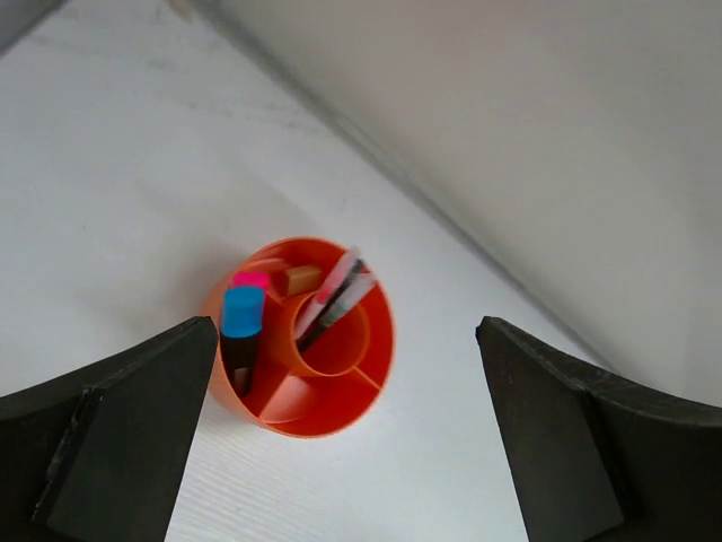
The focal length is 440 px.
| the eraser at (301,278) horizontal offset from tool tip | 0.047 m to the left |
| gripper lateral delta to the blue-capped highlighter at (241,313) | 0.072 m to the left |
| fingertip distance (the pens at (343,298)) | 0.151 m |
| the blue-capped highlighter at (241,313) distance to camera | 0.283 m |
